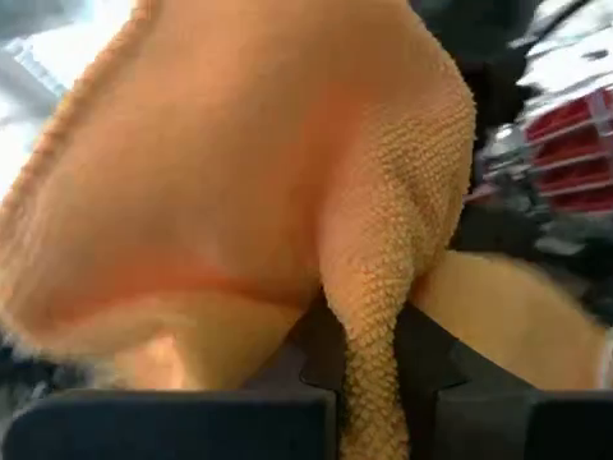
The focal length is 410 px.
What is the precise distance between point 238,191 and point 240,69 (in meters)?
0.026

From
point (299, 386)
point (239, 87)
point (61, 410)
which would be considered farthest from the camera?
point (239, 87)

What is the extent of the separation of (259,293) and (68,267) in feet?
0.141

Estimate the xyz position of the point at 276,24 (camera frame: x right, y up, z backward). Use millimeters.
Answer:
(-6, 44, -89)

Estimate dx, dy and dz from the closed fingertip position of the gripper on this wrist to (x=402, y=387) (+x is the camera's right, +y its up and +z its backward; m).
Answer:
(0.002, -0.007, 0.038)

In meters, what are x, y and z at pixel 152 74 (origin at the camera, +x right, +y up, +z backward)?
(-0.034, 0.034, -0.092)

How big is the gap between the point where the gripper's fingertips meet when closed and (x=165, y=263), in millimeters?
50

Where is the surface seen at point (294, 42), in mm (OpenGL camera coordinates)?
(-3, 40, -89)

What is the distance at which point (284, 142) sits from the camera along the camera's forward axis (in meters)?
0.094

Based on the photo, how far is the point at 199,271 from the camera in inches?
3.96

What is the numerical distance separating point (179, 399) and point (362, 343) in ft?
0.154

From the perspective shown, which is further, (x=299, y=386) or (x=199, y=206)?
(x=199, y=206)

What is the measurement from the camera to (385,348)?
0.247 feet

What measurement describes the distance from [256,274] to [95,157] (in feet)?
0.143

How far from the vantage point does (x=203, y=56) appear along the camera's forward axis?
0.301 ft

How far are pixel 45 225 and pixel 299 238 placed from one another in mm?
55

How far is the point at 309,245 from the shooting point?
10.0 cm

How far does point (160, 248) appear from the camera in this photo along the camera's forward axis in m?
0.097

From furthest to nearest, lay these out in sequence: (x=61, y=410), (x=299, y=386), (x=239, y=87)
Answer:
(x=239, y=87), (x=299, y=386), (x=61, y=410)

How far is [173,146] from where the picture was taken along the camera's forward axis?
0.092m

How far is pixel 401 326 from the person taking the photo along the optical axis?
79mm

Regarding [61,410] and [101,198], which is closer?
[61,410]

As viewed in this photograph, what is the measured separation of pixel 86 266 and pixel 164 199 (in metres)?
0.023

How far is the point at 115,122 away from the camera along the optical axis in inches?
3.58

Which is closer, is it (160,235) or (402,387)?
(402,387)
